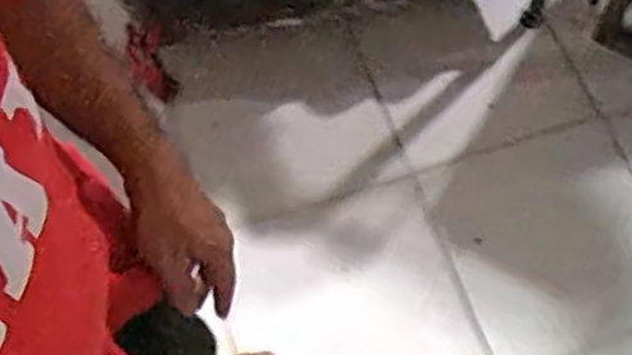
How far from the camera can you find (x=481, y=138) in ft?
5.270

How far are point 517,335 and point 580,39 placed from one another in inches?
26.09

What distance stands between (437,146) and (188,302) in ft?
3.154

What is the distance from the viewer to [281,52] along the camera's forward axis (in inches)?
63.49

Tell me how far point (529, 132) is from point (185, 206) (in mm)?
1124

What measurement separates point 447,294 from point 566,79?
51.8 centimetres

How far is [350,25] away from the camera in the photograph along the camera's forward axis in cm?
161.9

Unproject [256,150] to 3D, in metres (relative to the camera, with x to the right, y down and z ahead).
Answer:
(-0.110, -0.052, 1.572)

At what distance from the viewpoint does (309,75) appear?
161.5 cm

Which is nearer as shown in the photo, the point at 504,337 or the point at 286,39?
the point at 504,337

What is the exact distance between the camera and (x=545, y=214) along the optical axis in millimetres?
1544

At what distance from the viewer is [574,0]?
1.733m

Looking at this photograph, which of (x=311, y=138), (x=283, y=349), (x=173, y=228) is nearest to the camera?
(x=173, y=228)

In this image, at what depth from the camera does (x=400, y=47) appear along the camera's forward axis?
1.608 m

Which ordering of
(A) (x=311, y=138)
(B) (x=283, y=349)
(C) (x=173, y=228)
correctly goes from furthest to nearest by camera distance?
(A) (x=311, y=138)
(B) (x=283, y=349)
(C) (x=173, y=228)

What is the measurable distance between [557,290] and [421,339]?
0.851 feet

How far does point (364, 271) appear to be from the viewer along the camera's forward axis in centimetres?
150.5

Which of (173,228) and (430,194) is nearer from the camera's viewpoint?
(173,228)

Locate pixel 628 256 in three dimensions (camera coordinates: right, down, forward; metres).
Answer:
(0.566, 0.143, 1.501)

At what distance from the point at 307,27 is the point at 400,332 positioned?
2.000 feet

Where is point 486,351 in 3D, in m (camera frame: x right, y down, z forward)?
(0.289, 0.294, 1.419)

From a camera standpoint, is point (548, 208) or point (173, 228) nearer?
point (173, 228)

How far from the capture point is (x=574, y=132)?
1606 mm
